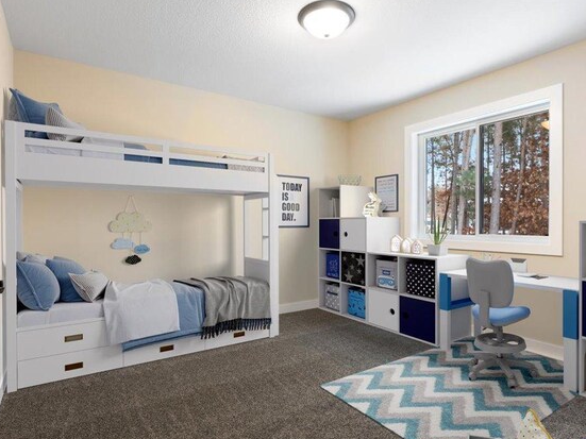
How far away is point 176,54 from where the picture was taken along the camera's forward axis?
321 centimetres

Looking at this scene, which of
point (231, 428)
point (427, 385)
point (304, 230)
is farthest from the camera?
point (304, 230)

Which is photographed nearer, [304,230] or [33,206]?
[33,206]

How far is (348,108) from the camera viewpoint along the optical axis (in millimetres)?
4612

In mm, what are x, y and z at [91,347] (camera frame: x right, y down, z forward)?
(-1430, 909, 2739)

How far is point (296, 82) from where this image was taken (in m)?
3.79

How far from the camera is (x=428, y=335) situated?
11.0 ft

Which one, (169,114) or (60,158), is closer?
(60,158)

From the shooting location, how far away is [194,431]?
200 centimetres

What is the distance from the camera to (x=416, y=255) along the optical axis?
138 inches

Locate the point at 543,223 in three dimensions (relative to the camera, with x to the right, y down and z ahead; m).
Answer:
(2.13, 0.04, 3.24)

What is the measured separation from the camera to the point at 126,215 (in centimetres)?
360

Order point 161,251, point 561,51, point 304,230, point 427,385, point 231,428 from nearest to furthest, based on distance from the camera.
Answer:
point 231,428 → point 427,385 → point 561,51 → point 161,251 → point 304,230

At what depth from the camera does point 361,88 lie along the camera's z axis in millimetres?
3927

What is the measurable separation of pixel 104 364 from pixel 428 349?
2539 mm

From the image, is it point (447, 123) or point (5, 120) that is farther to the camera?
point (447, 123)

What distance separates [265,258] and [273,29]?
2154mm

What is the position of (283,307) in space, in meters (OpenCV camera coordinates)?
(-0.11, 1.05, 4.57)

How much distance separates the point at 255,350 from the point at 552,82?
3250mm

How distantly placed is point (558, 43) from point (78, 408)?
163 inches

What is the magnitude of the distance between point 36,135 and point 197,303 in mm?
1672

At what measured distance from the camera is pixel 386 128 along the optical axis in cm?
457

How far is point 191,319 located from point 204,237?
1161 mm
